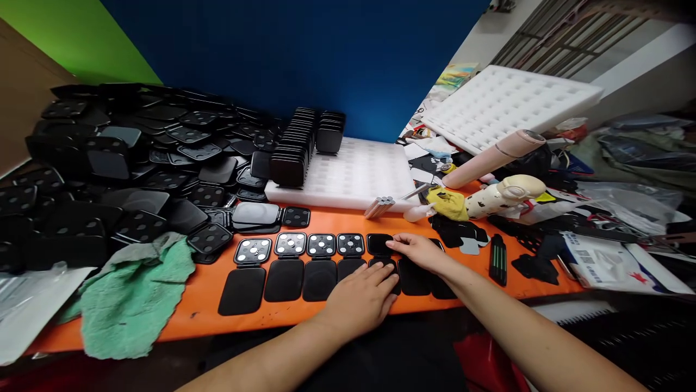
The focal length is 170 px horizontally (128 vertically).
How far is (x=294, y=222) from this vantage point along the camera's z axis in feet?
1.219

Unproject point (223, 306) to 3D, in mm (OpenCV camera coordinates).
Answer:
(-195, 235, 270)

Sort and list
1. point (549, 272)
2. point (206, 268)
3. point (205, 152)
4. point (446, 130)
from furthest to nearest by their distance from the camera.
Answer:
point (446, 130) > point (549, 272) > point (205, 152) > point (206, 268)

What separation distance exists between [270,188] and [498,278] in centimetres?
54.7

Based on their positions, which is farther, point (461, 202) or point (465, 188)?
point (465, 188)

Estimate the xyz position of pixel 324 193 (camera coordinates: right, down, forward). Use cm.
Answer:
(-4.8, -0.1, 37.3)

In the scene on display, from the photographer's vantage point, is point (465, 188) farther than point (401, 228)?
Yes

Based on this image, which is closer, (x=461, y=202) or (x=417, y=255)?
(x=417, y=255)

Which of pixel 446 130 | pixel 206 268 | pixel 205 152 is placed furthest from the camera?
pixel 446 130

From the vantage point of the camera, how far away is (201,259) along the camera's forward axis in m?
0.310

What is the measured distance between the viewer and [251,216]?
344 millimetres

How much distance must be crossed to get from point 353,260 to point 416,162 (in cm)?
45.6

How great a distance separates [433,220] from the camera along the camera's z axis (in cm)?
44.9

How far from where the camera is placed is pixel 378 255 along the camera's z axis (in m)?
0.359

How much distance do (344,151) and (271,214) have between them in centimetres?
28.5

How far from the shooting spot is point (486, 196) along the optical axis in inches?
16.10

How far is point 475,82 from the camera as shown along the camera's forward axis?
591mm

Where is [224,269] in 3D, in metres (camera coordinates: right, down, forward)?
(-0.213, 0.175, 0.301)

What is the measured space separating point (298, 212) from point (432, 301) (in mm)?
353

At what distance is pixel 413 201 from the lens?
0.399 metres

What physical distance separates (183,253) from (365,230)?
0.336 metres

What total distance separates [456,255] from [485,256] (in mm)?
76

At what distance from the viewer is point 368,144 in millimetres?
515
